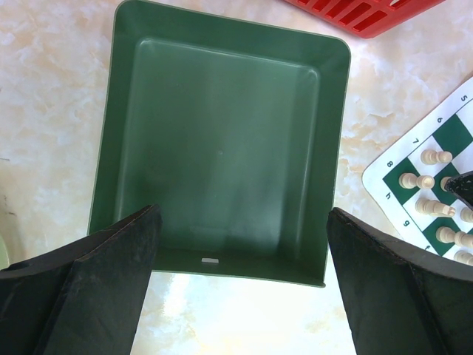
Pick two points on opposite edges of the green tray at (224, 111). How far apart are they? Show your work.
Physical span ≈ 19.9 cm
Edges: (204, 273), (235, 20)
Apparent span = √((235 - 204)² + (273 - 20)²) = 255 px
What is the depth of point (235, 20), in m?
0.220
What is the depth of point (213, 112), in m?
0.275
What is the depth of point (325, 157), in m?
0.252
